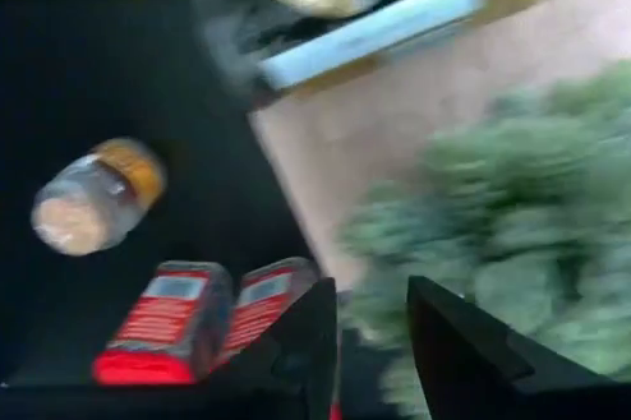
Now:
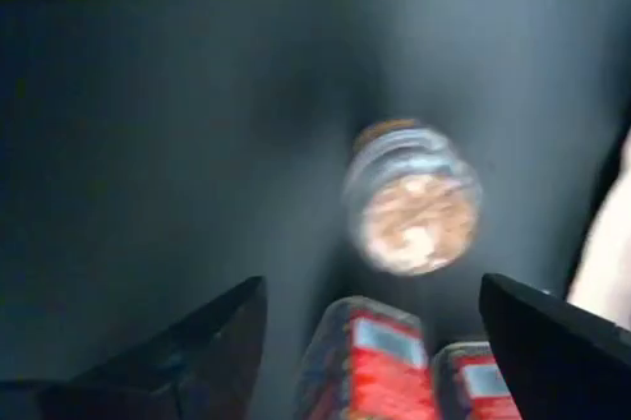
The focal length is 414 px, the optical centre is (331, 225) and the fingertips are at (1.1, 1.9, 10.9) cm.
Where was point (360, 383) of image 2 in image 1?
[134, 319]
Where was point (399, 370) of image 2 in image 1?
[172, 305]
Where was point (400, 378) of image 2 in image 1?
[170, 309]
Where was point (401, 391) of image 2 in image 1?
[162, 318]
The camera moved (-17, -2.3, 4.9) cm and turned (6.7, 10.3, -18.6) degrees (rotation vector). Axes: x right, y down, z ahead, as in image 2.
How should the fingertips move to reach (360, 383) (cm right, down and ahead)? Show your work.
Same point in image 1: (134, 319)
Lens distortion: small
With the camera's turn undone = (134, 319) rotated by (-6.7, -10.3, 18.6) degrees = (-5, 293)
Shift in x = -5 - 360 = -365 px
Pixels from centre = -5 - 331 = -336 px
Depth = (focal length * move right - pixels from centre * move ahead) / shift = (414 * (-17) - (-336) * 4.9) / (-365) = (-7038 - (-1646.4)) / (-365) = -5391.6 / (-365) = 14.8 cm
Right of the camera = (x - centre x) * depth / focal length = (360 - 331) * 14.8 / 414 = 1.0 cm
Down from the camera = (y - centre y) * depth / focal length = (383 - 225) * 14.8 / 414 = 5.6 cm
From the fingertips = (right, down, depth) - fingertips = (1.0, 5.6, 14.8) - (1.1, 1.9, 10.9) = (-0.1, 3.7, 3.9) cm
Is that point where the fingertips would close? no
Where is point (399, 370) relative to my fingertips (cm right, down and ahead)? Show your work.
Same point in image 1: (172, 305)
Lens distortion: small
With the camera's turn undone = (172, 305) rotated by (-6.7, -10.3, 18.6) degrees = (47, 291)
Shift in x = 47 - 399 = -352 px
Pixels from centre = 47 - 331 = -284 px
Depth = (focal length * move right - pixels from centre * move ahead) / shift = (414 * (-17) - (-284) * 4.9) / (-352) = (-7038 - (-1391.6)) / (-352) = -5646.4 / (-352) = 16.0 cm
Right of the camera = (x - centre x) * depth / focal length = (399 - 331) * 16.0 / 414 = 2.6 cm
Down from the camera = (y - centre y) * depth / focal length = (370 - 225) * 16.0 / 414 = 5.6 cm
From the fingertips = (right, down, depth) - fingertips = (2.6, 5.6, 16.0) - (1.1, 1.9, 10.9) = (1.5, 3.7, 5.1) cm
Is that point where the fingertips would close? no
